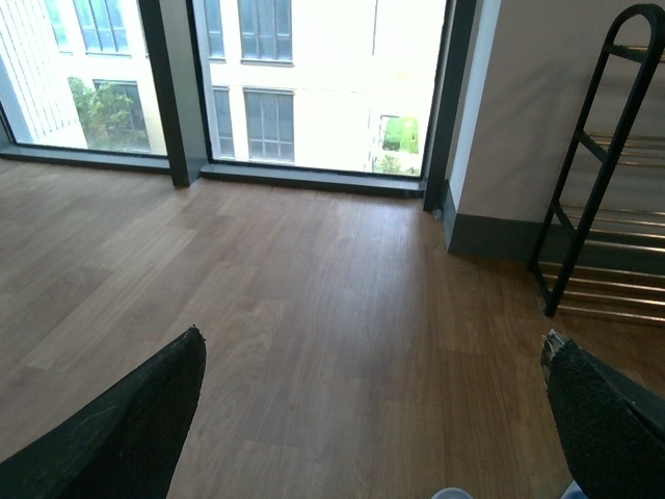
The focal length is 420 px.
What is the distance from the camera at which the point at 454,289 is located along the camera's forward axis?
98.6 centimetres

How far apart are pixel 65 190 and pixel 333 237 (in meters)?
0.978

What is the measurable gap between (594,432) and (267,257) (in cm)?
102.6

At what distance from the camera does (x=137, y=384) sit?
0.077 meters

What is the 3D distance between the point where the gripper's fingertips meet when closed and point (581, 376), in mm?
46

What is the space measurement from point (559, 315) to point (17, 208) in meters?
1.573

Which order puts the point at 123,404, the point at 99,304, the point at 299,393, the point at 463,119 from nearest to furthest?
the point at 123,404
the point at 299,393
the point at 99,304
the point at 463,119

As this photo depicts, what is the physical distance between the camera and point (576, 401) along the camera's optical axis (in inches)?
3.33

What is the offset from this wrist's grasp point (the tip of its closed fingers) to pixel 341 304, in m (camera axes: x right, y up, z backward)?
(0.011, -0.086, -0.815)

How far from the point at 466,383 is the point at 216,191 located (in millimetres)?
1061

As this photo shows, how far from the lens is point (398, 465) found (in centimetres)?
61.2

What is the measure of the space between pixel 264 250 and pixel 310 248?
0.403ft

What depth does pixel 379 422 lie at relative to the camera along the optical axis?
670 mm

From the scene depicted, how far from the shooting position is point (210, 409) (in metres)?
0.684

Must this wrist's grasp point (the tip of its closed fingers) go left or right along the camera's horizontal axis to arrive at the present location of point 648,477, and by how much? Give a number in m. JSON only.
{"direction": "right", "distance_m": 0.044}

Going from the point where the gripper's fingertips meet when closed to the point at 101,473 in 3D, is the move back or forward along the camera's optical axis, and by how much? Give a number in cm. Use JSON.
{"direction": "back", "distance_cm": 3.8}

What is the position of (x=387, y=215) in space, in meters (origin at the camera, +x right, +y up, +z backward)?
(0.176, 0.126, -1.330)

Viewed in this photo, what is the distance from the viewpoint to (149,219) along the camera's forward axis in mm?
1249

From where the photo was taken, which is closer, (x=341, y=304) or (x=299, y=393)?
(x=299, y=393)

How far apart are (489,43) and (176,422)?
39.89 inches

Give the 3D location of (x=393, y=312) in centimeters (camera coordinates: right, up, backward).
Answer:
(13.2, -12.3, -89.8)

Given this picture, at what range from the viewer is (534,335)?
2.774ft

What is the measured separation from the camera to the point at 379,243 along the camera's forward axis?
46.19 inches

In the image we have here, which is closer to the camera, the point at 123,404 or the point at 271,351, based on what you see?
the point at 123,404

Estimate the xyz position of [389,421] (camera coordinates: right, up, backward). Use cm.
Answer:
(9.2, -26.9, -67.0)

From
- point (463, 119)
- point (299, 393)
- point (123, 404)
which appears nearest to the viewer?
point (123, 404)
